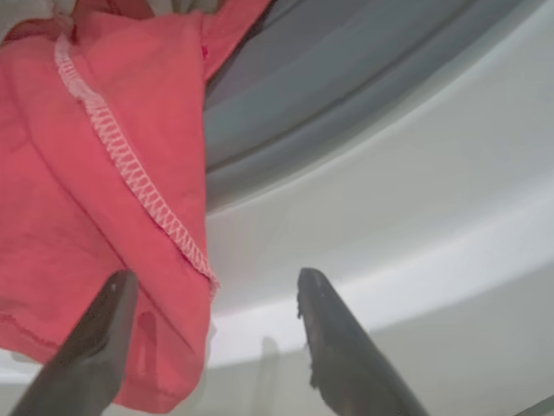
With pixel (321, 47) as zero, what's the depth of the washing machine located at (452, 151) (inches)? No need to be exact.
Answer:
Roughly 1 in.
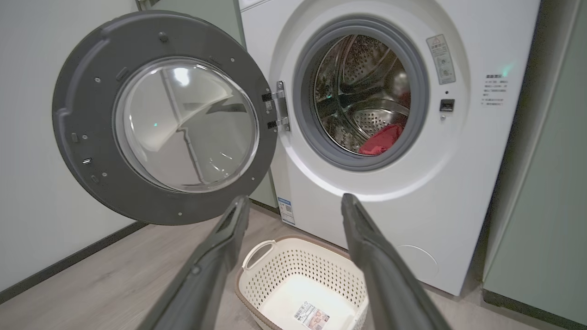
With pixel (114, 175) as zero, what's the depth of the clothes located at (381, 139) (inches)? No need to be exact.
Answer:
Roughly 11 in.
